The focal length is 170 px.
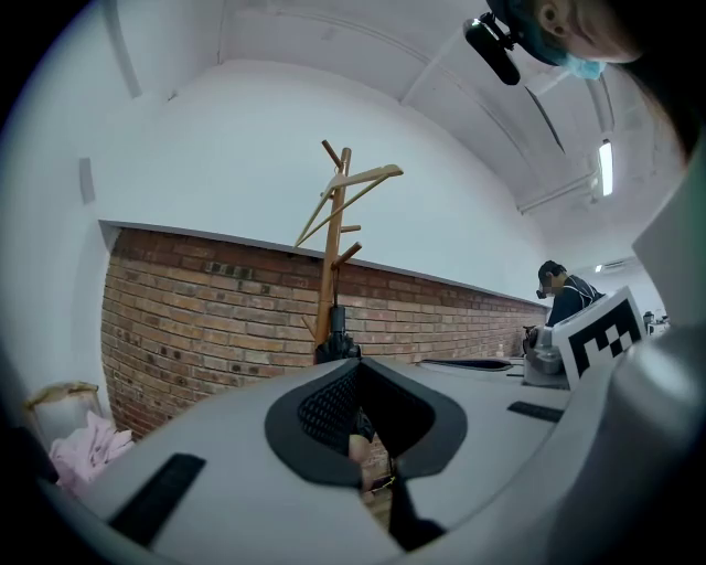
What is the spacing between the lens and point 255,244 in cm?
59.7

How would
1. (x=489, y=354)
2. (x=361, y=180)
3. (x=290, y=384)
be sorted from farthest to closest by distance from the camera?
(x=489, y=354) → (x=361, y=180) → (x=290, y=384)

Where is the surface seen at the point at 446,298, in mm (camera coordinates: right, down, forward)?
(618, 122, 1041)

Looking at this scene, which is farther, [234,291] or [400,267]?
[400,267]

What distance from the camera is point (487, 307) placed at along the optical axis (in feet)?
4.055

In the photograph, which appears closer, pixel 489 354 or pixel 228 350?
pixel 228 350

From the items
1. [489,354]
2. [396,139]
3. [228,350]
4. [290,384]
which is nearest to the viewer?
[290,384]

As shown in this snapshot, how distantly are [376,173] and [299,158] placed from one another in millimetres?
617

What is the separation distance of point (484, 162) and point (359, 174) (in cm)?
257.1

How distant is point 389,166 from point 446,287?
3.340ft

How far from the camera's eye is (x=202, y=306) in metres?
0.548

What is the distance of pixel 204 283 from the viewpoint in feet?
1.852

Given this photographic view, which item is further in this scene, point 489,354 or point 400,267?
point 489,354

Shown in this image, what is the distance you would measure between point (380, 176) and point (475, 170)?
6.605ft

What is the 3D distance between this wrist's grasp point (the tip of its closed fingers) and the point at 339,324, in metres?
0.238

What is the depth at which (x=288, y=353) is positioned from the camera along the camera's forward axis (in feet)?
2.131

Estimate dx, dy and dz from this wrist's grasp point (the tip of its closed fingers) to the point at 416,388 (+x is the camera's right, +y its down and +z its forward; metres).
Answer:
(0.021, -0.002, -0.042)

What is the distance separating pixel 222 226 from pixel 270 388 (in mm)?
675

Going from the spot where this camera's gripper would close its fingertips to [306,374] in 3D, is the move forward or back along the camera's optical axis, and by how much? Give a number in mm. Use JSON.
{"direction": "back", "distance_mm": 27}

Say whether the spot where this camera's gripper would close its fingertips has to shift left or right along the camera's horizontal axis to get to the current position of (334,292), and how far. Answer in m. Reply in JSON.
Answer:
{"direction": "left", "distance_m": 0.053}

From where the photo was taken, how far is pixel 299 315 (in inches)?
27.33

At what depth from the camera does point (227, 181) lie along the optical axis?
52.5 centimetres

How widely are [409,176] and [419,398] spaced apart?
3.786ft

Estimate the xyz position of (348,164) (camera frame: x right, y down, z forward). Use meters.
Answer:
(-0.021, -0.361, 0.459)

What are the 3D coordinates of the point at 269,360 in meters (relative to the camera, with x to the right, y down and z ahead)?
(-0.357, 0.336, 0.617)

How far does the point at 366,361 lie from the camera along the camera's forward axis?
99 millimetres

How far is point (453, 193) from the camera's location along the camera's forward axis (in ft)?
3.560
